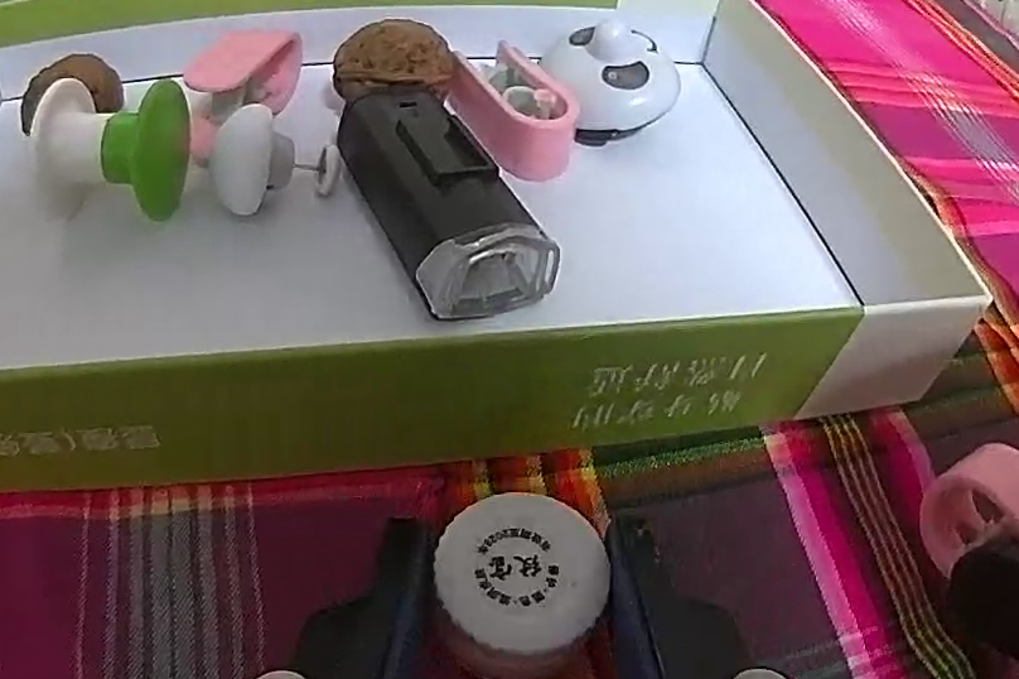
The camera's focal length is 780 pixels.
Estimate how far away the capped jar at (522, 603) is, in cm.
11.8
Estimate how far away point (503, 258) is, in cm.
15.3
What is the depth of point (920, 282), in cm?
15.8
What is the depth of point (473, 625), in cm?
10.5
